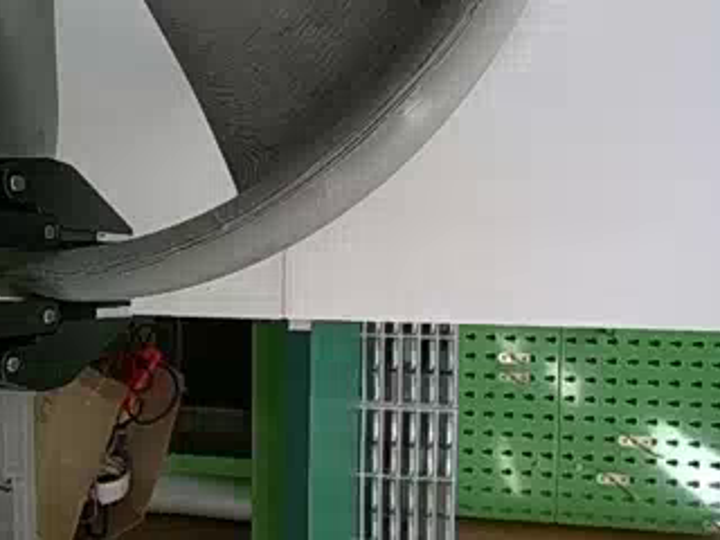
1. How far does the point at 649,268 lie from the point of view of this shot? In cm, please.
40.7 cm.
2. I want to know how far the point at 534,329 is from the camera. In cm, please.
129.1 cm.
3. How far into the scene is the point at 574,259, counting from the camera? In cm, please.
41.1 cm.
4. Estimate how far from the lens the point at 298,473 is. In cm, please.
43.1 cm.
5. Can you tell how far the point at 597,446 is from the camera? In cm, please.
127.2 cm.
